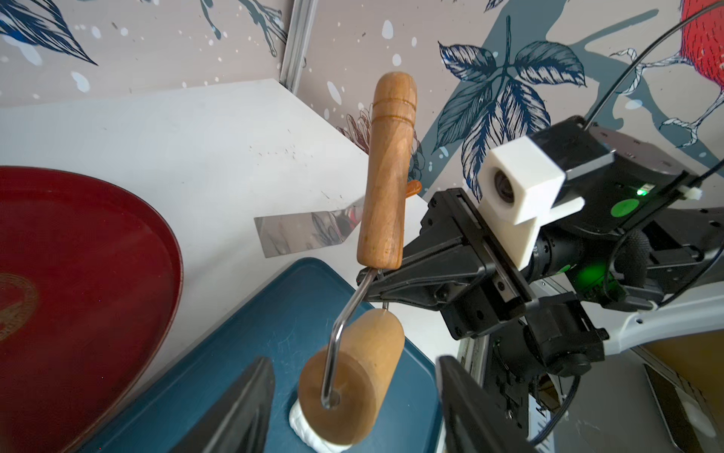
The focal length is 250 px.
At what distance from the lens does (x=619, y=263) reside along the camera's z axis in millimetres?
211

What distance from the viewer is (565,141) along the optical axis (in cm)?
12.4

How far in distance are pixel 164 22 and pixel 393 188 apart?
0.582m

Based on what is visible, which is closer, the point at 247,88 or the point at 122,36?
the point at 122,36

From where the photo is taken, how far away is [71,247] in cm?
27.7

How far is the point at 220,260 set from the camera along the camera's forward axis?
341 mm

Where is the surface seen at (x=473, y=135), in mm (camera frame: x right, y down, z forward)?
(273, -188, 596)

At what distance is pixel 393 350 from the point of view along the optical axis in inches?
6.05

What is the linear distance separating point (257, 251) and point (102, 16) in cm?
42.3

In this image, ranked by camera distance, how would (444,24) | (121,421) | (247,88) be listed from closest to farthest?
(121,421) < (444,24) < (247,88)

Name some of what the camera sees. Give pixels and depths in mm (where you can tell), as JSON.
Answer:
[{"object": "drum", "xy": [352, 381], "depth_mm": 113}, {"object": "metal scraper", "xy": [306, 234], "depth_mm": 426}, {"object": "dough", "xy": [309, 435]}]

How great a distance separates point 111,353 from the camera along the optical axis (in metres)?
0.239

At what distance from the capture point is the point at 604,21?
423 mm

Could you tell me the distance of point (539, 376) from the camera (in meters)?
0.425

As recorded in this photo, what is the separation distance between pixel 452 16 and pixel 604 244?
0.510 m

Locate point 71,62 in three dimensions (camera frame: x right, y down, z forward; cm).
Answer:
(-44.0, -22.8, 38.9)

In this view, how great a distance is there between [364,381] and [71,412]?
0.269m
